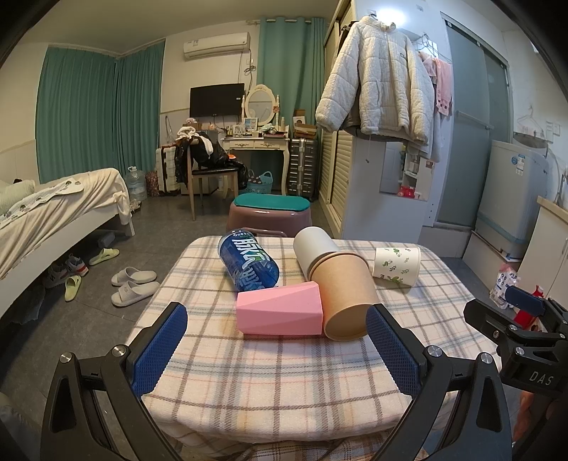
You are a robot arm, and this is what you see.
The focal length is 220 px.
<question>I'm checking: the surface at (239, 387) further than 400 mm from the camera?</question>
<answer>no</answer>
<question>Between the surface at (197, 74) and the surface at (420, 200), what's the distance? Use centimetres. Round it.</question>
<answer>297 cm</answer>
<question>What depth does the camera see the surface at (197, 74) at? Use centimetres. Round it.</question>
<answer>214 cm</answer>
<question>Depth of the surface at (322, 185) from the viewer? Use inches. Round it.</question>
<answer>94 in</answer>
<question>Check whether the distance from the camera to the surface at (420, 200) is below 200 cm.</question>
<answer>yes</answer>
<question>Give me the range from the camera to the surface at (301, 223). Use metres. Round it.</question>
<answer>0.83 m</answer>
